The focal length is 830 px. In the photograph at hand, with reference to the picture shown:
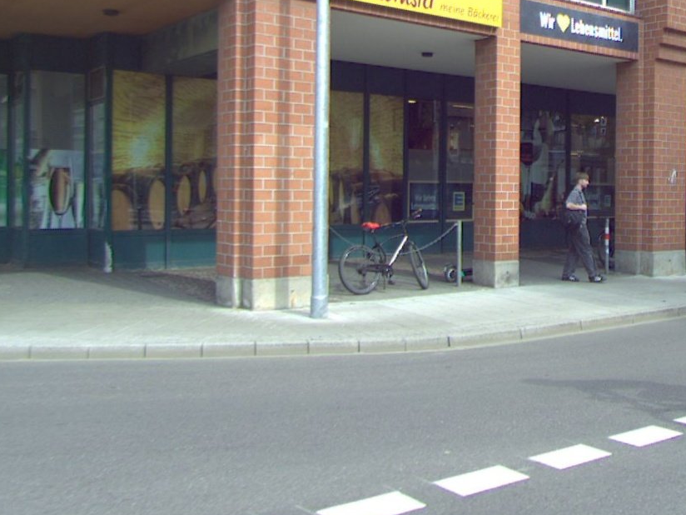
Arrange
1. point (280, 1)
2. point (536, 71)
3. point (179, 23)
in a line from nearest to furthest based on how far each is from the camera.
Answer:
point (280, 1)
point (179, 23)
point (536, 71)

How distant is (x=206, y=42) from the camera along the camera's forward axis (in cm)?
1095

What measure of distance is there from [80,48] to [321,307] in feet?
22.2

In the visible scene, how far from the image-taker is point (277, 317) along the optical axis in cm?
940

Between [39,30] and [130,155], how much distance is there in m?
2.22

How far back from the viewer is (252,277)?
32.3 feet

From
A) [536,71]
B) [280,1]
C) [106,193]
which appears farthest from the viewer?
[536,71]

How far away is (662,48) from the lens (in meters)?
13.4

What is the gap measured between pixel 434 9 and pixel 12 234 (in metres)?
7.76

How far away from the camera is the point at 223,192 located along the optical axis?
33.3 ft

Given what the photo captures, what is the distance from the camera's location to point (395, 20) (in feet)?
36.7

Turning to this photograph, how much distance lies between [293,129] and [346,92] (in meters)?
5.50

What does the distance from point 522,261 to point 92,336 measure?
8926 millimetres

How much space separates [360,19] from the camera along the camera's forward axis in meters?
11.1

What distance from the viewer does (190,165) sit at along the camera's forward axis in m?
13.7

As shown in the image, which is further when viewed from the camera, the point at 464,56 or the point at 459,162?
the point at 459,162

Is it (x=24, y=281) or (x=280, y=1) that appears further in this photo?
(x=24, y=281)

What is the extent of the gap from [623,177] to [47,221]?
31.3ft

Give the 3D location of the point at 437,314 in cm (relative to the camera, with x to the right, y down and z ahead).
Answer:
(112, 65, 971)

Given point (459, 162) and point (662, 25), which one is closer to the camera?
point (662, 25)

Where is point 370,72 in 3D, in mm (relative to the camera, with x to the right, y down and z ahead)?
(541, -3340, 15376)

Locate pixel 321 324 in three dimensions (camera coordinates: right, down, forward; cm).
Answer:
(-20, 68, 905)

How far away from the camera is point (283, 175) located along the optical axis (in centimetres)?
987
